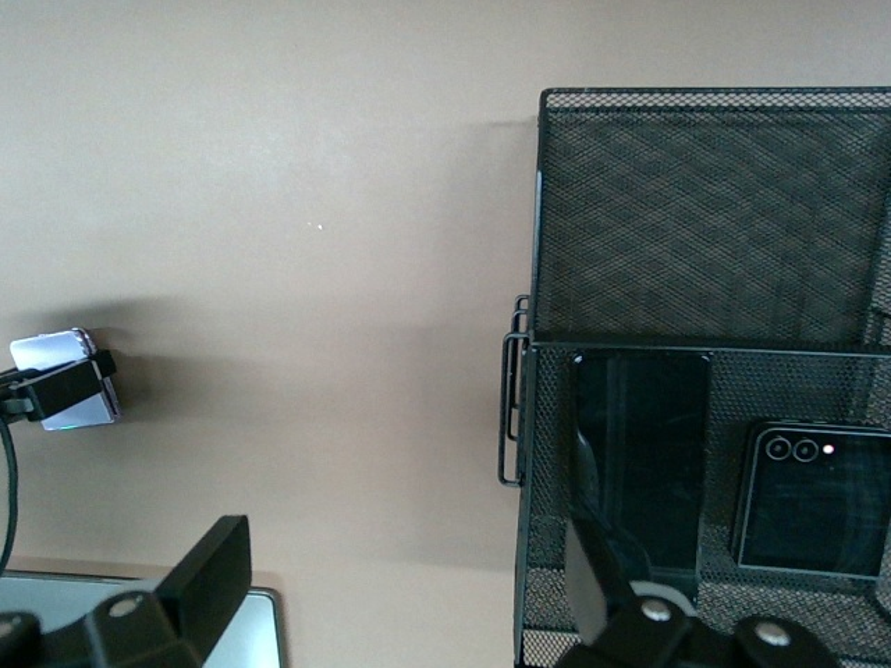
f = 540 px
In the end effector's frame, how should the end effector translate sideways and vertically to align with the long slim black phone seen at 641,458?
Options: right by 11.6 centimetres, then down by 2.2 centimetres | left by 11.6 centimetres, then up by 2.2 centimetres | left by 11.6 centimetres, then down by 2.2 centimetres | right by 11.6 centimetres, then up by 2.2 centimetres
right by 11.6 centimetres, then down by 2.2 centimetres
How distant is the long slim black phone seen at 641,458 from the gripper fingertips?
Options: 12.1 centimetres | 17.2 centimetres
17.2 centimetres
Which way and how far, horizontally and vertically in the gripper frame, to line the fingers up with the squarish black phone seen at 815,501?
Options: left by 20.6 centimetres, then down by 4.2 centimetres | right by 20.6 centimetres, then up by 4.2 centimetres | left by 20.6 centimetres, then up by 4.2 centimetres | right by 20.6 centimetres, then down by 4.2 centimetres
right by 20.6 centimetres, then down by 4.2 centimetres
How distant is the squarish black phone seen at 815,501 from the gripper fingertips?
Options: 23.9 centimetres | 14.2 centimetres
23.9 centimetres
